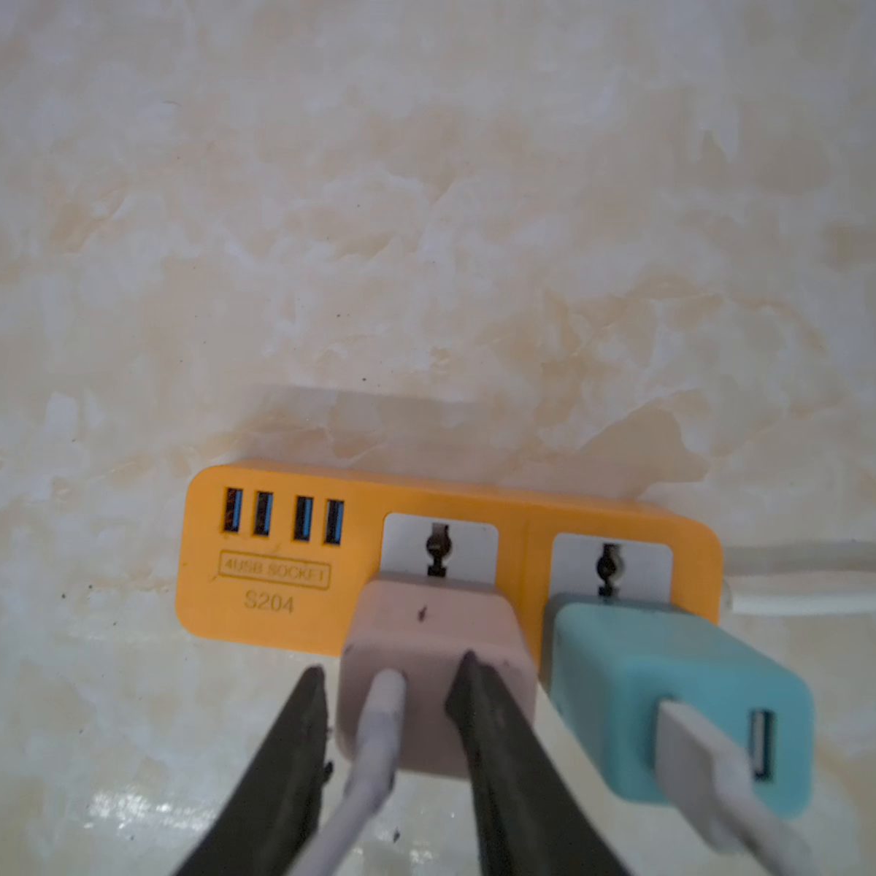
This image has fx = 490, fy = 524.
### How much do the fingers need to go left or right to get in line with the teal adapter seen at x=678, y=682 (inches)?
2.2 in right.

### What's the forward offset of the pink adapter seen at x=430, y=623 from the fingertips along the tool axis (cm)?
1.6 cm.

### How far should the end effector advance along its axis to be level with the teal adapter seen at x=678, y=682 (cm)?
0.6 cm.

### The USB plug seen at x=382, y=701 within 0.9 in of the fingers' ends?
Yep.

